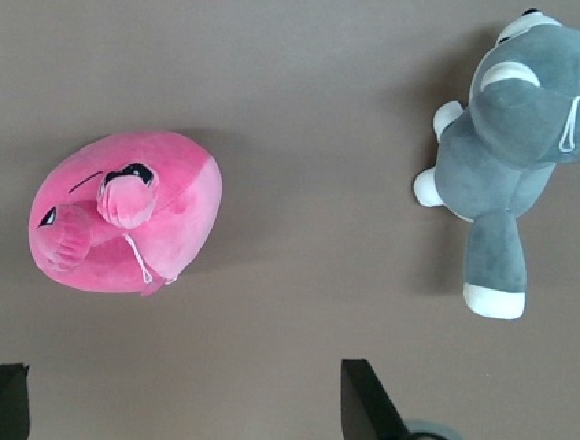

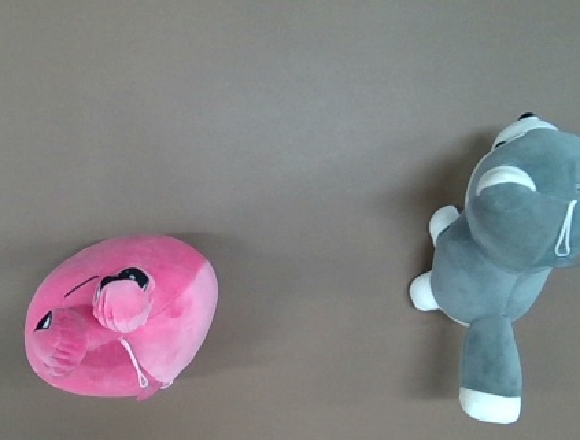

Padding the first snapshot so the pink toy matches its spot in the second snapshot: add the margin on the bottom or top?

Top

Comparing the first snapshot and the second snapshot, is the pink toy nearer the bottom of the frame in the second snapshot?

Yes

